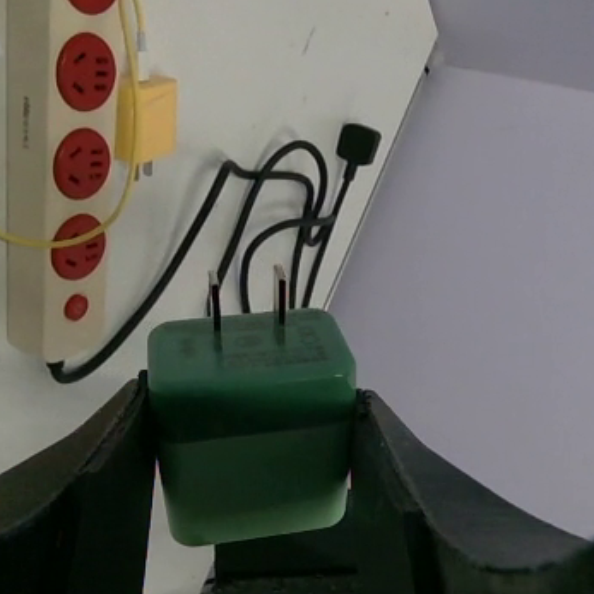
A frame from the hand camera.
If a pointer moved straight across the picture from right to left, would it pass the yellow plug near (158, 93) before the white power strip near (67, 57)?
1. no
2. yes
2. yes
Suppose the white power strip leans over sideways onto the yellow plug near (158, 93). Which side of the white power strip should be propped, left or right, camera's view?
1. right
2. left
1. right
With scissors working down from the picture's top, which of the white power strip or the green plug near (252, 392) do they reach first?
1. the green plug
2. the white power strip
2. the white power strip
If the green plug near (252, 392) gets picked up only if it is not closer to the camera than the white power strip, does the green plug near (252, 392) get picked up?
1. no
2. yes
1. no
